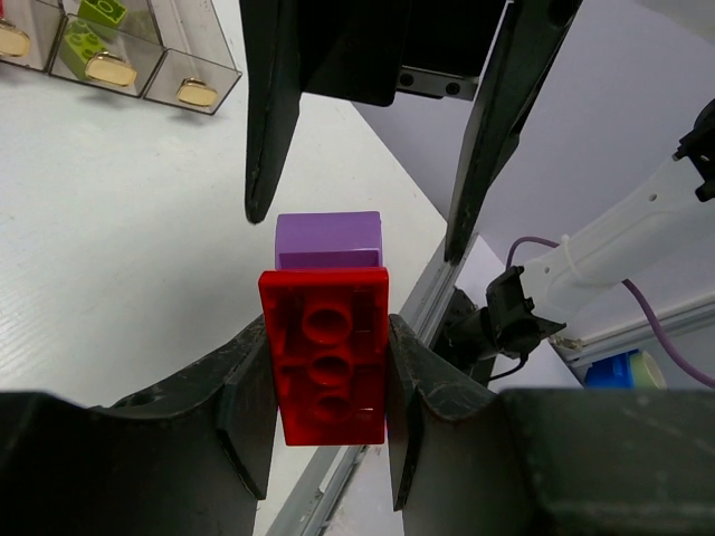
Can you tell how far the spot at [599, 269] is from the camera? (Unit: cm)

~41.3 centimeters.

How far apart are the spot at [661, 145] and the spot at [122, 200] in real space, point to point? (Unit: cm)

~69.3 centimeters.

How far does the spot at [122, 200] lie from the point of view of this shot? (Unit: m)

~0.368 meters.

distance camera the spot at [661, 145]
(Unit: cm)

~61.6 centimeters.

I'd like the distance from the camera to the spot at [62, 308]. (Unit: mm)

~301 millimeters.

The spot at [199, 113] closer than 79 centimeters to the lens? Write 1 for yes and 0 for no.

1

